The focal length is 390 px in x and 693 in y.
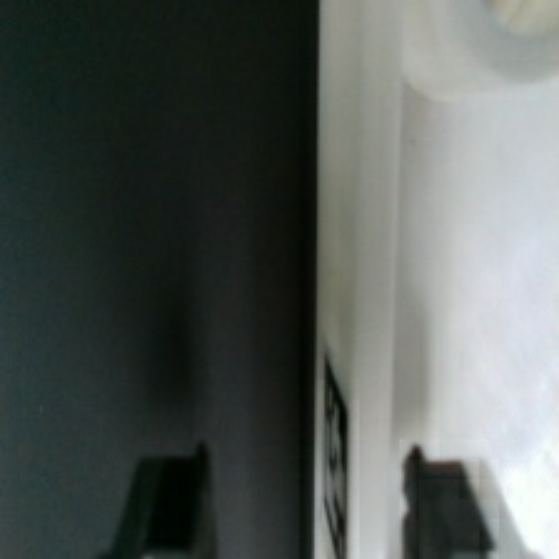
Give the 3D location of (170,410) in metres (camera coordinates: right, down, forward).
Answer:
(-0.029, 0.020, 0.102)

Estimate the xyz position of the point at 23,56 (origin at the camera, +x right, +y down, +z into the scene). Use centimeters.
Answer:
(-5.9, -2.8, 9.0)

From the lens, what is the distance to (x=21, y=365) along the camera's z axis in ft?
0.319

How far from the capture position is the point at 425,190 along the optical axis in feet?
0.332

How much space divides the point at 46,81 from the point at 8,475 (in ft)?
0.185

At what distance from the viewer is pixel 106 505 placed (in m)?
0.103

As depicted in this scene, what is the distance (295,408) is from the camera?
106 millimetres

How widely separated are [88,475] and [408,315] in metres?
0.087

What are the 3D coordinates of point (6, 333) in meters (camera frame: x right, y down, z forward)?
(-0.067, 0.008, 0.096)

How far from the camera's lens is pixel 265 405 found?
10.5 cm

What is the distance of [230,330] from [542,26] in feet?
0.297

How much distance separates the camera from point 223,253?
9.9cm

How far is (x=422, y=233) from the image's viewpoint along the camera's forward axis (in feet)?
0.336

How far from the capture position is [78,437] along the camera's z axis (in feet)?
0.331

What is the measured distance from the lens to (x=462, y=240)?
0.340ft

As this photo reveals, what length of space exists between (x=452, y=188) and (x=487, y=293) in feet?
0.063

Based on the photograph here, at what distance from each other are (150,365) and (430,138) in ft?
0.256

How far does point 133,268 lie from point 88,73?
1.08 inches
